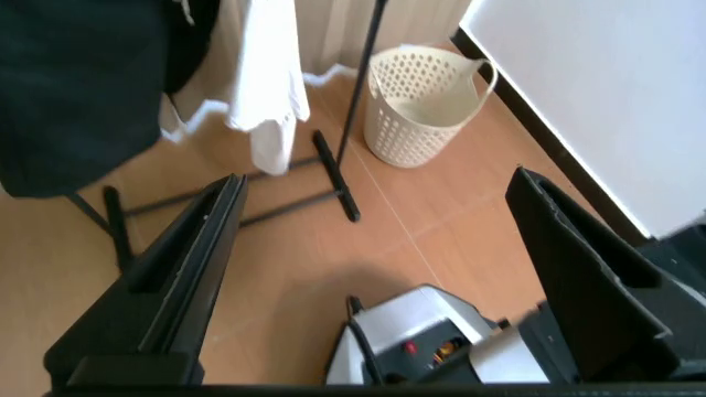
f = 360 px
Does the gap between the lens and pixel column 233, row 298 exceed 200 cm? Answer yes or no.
no
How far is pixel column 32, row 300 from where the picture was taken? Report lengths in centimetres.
107.3 cm
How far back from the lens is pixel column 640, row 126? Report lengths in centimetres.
134.5 cm
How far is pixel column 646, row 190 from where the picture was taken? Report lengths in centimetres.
137.3 cm
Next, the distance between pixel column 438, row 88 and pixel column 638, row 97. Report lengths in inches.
29.1 in
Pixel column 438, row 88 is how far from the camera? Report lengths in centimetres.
146.2 cm
